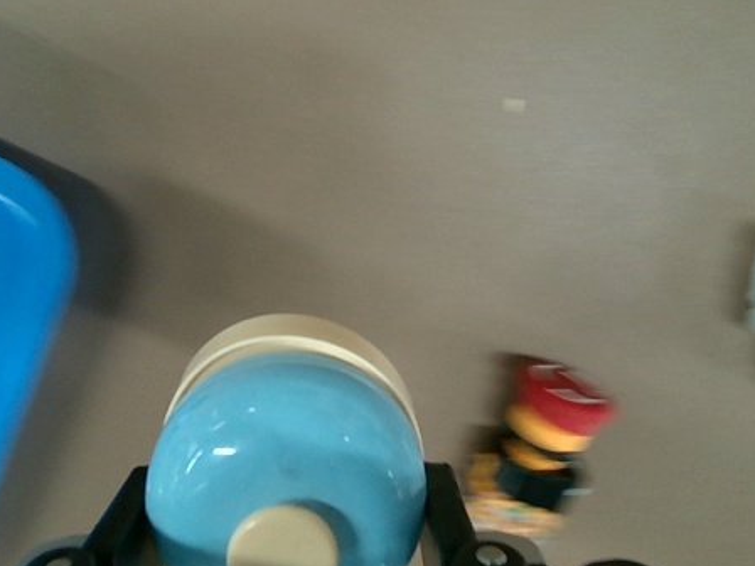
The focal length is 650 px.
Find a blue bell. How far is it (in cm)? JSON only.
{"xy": [285, 509], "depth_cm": 11.6}
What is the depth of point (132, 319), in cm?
28.4
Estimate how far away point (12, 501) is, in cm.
30.8
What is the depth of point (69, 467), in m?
0.303
